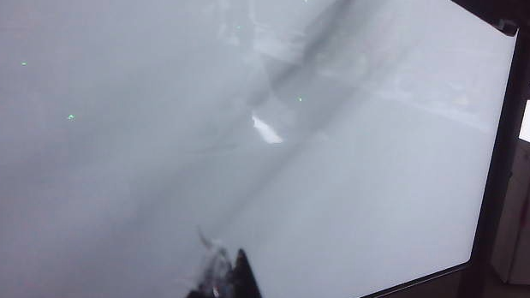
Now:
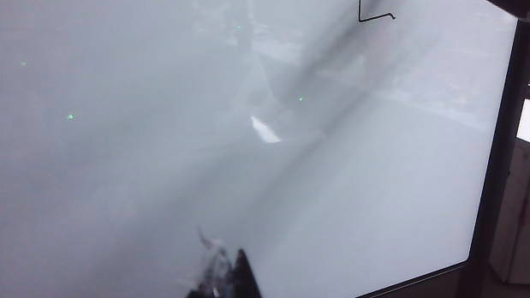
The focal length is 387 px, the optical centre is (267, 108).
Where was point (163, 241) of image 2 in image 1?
[163, 240]
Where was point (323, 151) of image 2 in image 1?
[323, 152]
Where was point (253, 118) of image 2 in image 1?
[254, 118]
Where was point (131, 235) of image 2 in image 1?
[131, 234]
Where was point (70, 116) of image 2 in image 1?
[70, 116]
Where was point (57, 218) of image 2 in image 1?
[57, 218]
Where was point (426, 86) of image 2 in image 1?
[427, 86]
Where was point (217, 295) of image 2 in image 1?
on the gripper
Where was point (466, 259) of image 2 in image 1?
[467, 260]
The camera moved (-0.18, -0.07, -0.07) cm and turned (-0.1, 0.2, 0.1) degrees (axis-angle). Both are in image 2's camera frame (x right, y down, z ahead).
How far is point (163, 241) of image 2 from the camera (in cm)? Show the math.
Same point in image 1: (163, 240)
Lens distortion: small
With the camera's turn undone = (163, 240) rotated by (0.1, -0.2, -0.1) degrees = (162, 240)
Shift in x = 162 - 163 = -1 px, too small to triangulate
Estimated depth ~ 46.5 cm
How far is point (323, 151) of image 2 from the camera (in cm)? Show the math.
Same point in image 1: (323, 152)
Lens distortion: small
With the camera's turn undone = (323, 152) rotated by (0.1, -0.2, -0.1) degrees = (322, 151)
Shift in x = 322 - 323 = -1 px, too small to triangulate
Estimated depth ~ 51.9 cm
